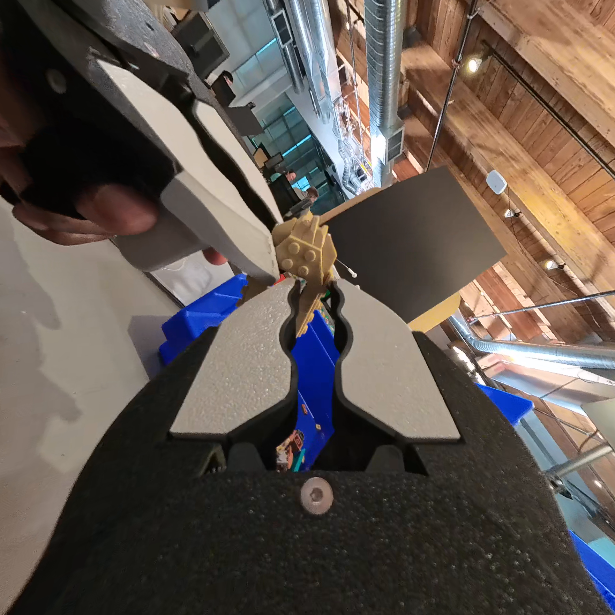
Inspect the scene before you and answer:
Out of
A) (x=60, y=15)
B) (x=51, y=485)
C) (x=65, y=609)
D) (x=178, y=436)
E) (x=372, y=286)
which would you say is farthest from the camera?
(x=372, y=286)

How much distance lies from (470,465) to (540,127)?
3.98m

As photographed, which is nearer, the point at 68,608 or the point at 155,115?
the point at 68,608

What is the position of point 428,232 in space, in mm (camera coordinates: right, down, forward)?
(284, -176, 644)

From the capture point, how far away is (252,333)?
0.09 m

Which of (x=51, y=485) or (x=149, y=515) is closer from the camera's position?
(x=149, y=515)

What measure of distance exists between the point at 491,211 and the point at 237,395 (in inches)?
205.83

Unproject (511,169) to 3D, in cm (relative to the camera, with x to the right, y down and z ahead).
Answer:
(229.7, -156.0, 304.7)

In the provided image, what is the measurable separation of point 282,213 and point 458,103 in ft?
8.30

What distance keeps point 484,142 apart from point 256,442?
4.19 metres

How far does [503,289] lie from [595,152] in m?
2.94

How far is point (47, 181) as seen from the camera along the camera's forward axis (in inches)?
3.94

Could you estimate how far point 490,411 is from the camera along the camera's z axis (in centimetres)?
6.9

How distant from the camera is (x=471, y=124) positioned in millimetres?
3205

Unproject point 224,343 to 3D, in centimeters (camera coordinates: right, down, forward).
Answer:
(-2.6, 1.1, 8.9)

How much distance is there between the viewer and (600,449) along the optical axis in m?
0.55

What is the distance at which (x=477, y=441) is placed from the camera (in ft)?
0.21

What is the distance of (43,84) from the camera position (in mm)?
83

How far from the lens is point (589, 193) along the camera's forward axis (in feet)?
8.68

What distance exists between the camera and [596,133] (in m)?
2.30

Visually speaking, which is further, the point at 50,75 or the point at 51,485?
the point at 51,485

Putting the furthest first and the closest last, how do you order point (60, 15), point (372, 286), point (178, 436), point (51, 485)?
1. point (372, 286)
2. point (51, 485)
3. point (60, 15)
4. point (178, 436)

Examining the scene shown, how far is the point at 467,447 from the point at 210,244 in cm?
10.5
